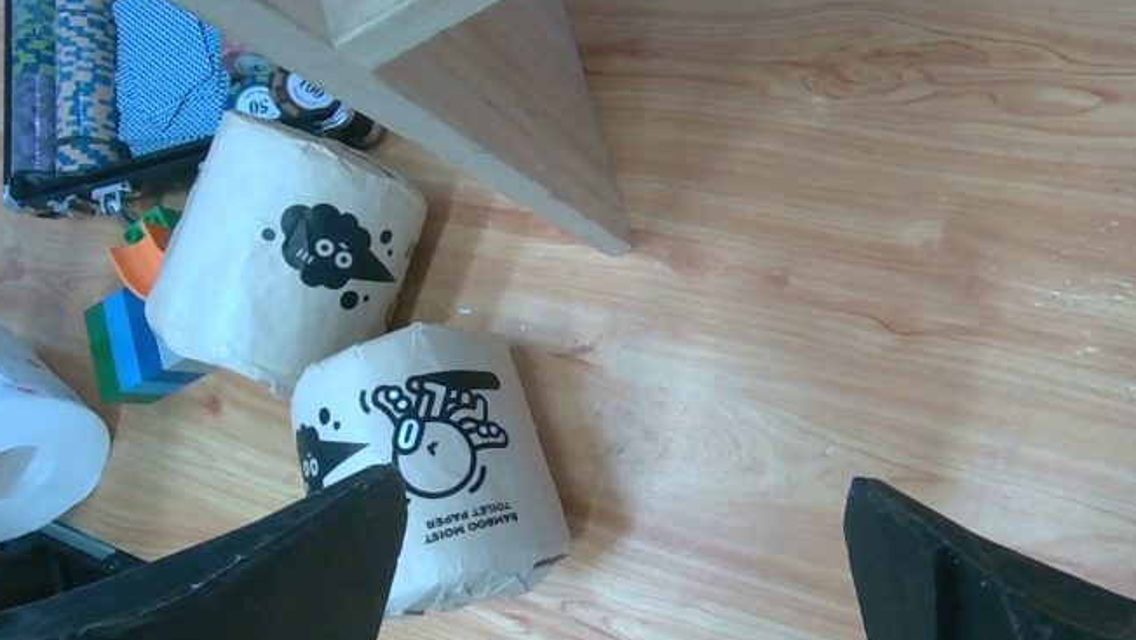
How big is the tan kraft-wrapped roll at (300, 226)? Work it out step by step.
True size ~ 11.7 cm
Edges: (241, 372), (334, 143)
Size in pixels = sqrt((334 - 241)**2 + (372 - 143)**2) = 247 px
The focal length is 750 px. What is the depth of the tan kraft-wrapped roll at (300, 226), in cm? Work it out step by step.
Depth = focal length * true size / size in pixels = 750 * 11.7 / 247 = 35.5 cm
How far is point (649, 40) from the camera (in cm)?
39.3
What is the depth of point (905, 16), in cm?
34.9
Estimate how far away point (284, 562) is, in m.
0.103
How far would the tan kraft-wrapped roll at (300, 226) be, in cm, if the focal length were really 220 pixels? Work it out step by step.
Depth = focal length * true size / size in pixels = 220 * 11.7 / 247 = 10.4 cm
